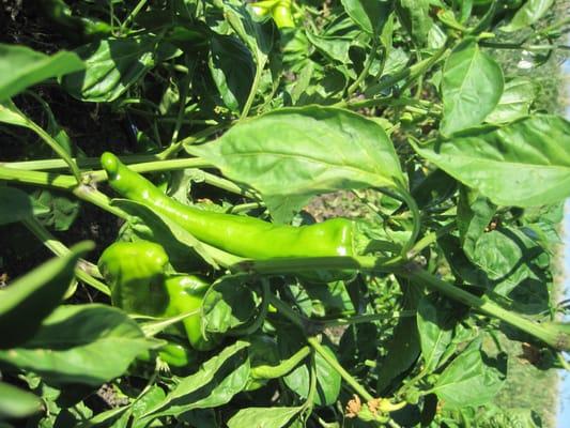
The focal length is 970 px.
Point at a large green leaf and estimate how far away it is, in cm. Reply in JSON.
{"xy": [305, 155], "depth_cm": 44.8}
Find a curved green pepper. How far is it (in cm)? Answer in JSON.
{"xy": [235, 226], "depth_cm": 59.1}
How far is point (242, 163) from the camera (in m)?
0.445
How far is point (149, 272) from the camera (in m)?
0.572
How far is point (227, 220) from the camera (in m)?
0.595
